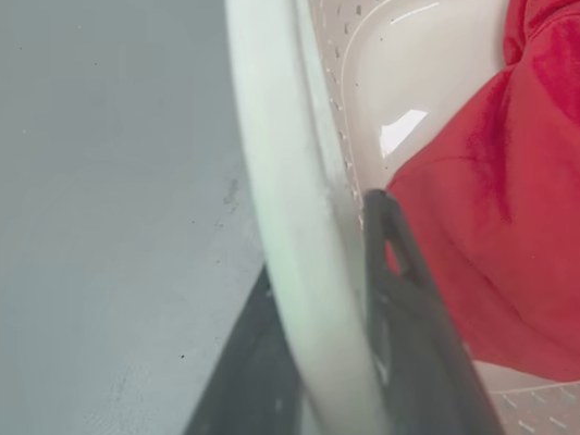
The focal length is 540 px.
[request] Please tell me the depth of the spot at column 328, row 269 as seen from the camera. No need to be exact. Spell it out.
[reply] three inches
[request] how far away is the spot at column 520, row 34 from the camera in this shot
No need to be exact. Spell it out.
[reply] eight inches
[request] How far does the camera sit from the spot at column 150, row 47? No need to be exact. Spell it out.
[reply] ten inches
